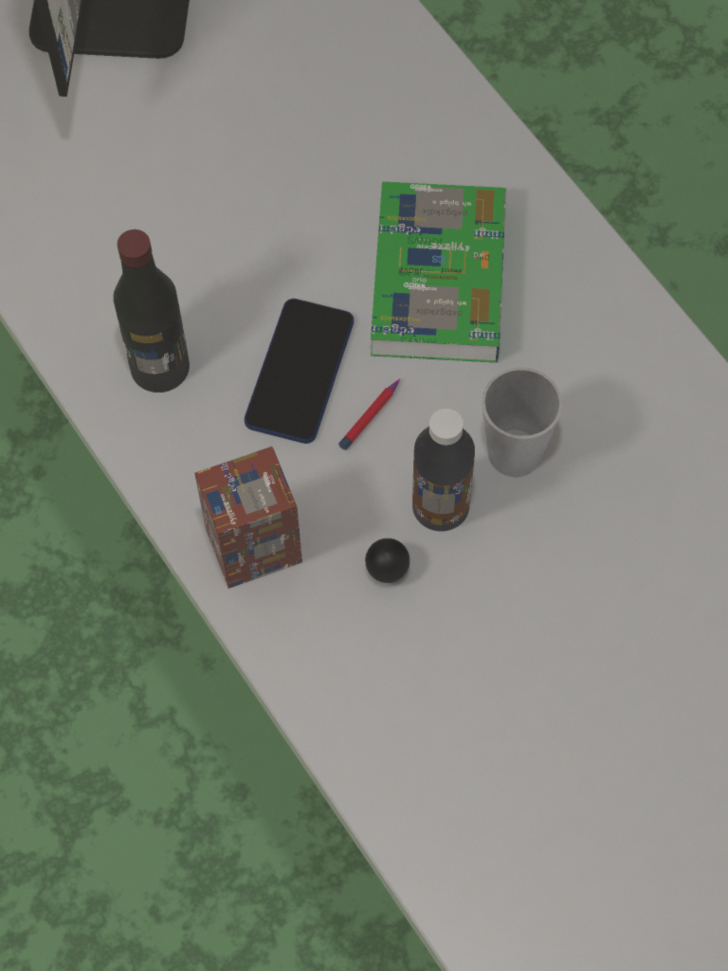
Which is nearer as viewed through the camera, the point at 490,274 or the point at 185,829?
the point at 490,274

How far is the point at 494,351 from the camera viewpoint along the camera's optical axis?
1.950 meters

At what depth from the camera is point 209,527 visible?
1.823 m

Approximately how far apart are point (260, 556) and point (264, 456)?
10.3cm

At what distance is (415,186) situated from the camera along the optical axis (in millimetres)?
2017

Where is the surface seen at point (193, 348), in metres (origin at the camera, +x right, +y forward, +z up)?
(-0.172, 1.977, 0.138)

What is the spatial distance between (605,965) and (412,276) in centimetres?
70.1

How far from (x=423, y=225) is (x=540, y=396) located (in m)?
0.248

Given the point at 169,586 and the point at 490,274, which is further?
the point at 169,586

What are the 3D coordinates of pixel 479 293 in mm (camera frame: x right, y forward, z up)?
(115, 1963, 192)

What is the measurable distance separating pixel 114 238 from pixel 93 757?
750mm

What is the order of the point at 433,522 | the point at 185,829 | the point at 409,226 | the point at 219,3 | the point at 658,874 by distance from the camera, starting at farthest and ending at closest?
1. the point at 185,829
2. the point at 219,3
3. the point at 409,226
4. the point at 433,522
5. the point at 658,874

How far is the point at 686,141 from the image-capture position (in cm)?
286.4

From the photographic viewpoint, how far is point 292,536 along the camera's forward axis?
181.3 centimetres

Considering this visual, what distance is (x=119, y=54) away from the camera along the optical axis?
6.975ft

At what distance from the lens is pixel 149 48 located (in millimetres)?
2123

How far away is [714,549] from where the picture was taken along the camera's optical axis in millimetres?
1879
